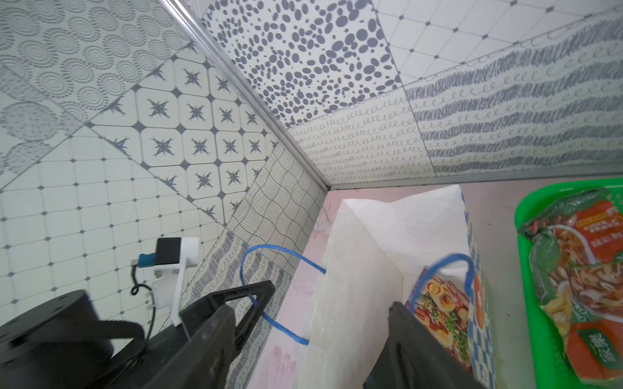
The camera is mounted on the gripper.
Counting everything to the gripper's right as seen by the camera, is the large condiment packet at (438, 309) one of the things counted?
yes

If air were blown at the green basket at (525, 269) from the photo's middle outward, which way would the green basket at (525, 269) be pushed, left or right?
right

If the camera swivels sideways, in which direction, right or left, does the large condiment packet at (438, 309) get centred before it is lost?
right

